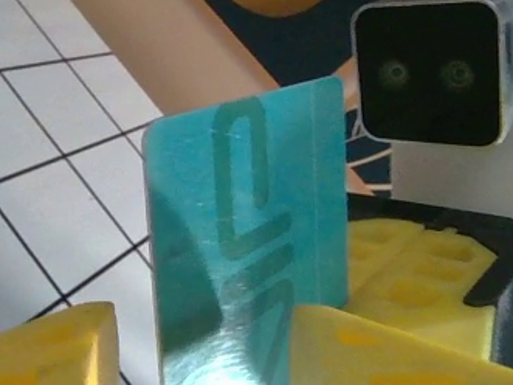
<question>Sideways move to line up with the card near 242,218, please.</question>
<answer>right 0.6 centimetres</answer>
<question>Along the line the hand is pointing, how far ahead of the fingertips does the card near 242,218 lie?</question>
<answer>0.8 centimetres</answer>
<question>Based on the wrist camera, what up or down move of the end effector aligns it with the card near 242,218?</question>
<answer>up 1.6 centimetres</answer>
